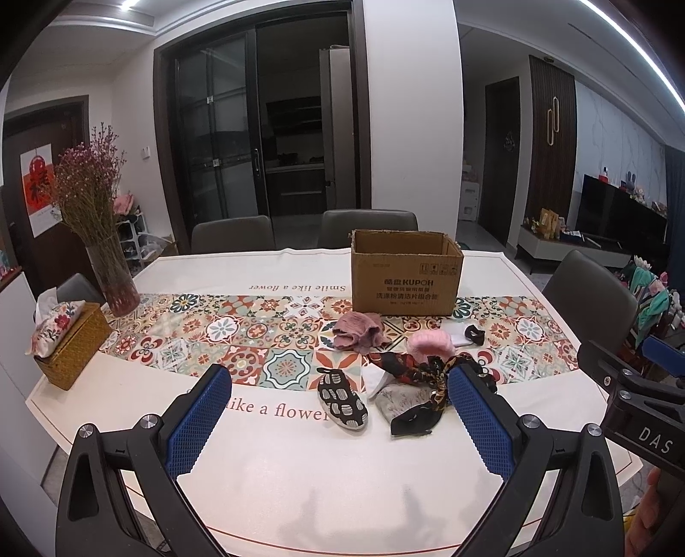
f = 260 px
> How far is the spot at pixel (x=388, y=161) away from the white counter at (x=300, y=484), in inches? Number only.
63.0
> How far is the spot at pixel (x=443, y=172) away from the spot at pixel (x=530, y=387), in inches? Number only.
56.6
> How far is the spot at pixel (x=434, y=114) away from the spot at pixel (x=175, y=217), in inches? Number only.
78.6
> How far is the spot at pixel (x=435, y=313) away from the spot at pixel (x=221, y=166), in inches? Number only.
69.5
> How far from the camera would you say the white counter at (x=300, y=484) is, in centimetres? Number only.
27.8
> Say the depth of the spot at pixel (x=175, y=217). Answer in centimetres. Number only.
174.4
